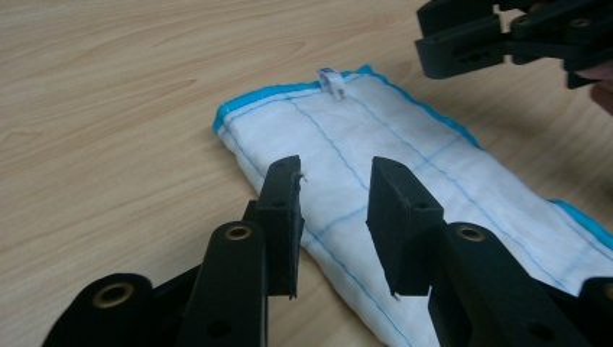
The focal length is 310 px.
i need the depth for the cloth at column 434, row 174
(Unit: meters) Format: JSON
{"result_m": 0.189}
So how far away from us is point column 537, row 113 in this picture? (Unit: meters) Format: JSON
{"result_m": 0.257}
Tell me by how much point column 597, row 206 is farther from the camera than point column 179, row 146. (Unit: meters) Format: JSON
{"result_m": 0.027}
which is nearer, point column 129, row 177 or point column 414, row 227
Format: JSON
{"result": "point column 414, row 227"}
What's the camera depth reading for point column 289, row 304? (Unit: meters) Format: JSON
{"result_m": 0.140}
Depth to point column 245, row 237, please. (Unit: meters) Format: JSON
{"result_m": 0.070}
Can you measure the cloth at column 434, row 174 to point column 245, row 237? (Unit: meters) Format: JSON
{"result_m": 0.151}
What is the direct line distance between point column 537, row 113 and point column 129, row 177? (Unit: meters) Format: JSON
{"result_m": 0.303}
